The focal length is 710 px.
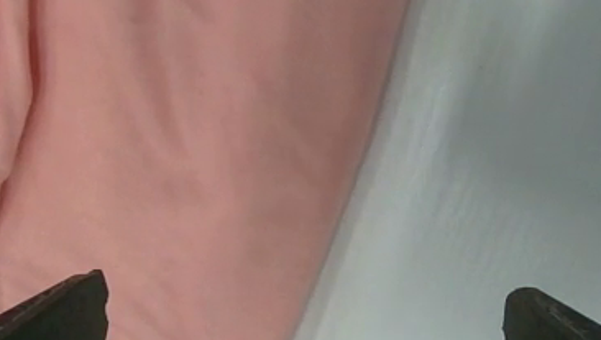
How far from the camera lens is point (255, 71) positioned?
197 millimetres

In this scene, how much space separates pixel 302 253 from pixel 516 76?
79 millimetres

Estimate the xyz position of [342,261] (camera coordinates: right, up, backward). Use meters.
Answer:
(0.012, -0.027, -0.207)

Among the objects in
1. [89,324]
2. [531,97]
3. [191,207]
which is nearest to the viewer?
[89,324]

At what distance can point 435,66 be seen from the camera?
17.8 centimetres

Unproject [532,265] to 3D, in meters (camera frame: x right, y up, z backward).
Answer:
(0.061, -0.025, -0.185)

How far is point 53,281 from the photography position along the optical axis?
25.4 cm

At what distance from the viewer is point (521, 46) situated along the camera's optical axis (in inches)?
6.65

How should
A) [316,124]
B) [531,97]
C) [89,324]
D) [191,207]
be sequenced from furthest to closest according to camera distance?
[191,207], [316,124], [531,97], [89,324]

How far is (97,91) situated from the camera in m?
0.219

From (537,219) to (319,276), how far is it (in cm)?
6.7

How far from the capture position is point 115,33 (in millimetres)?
210

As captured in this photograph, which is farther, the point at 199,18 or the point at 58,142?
the point at 58,142

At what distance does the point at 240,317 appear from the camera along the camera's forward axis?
0.222 metres

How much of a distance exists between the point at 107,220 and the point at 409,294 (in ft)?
0.336

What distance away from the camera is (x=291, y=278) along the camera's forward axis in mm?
213

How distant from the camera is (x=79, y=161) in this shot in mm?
232

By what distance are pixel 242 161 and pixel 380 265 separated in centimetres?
5.0

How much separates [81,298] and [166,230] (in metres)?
0.091

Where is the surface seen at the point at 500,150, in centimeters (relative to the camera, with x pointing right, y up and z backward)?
(5.0, 0.5, -17.9)

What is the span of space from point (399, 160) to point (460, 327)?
5.2 cm

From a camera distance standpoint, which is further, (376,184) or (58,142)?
(58,142)

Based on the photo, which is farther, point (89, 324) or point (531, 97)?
point (531, 97)
